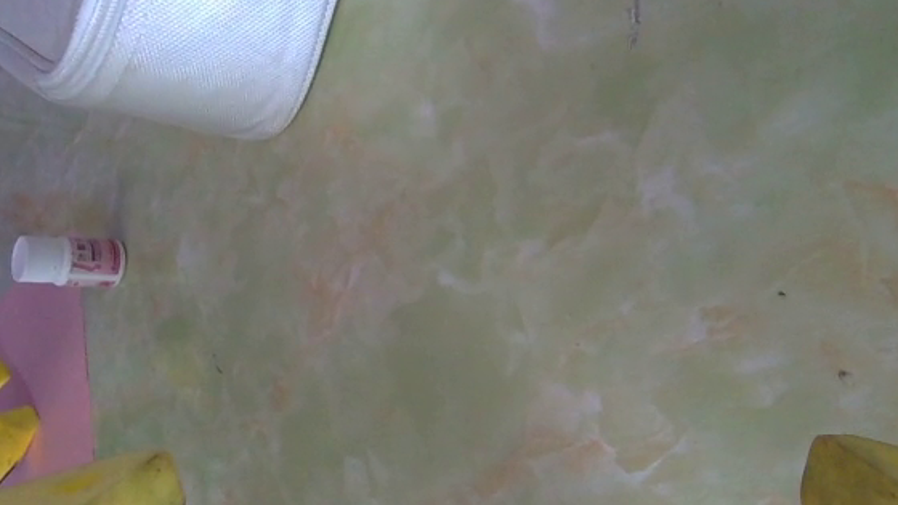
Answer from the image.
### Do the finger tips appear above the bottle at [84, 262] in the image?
No.

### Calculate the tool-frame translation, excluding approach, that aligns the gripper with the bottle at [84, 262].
Go 22.9 cm left and 9.3 cm down.

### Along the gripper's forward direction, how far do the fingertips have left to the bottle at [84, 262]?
Still 24.6 cm.

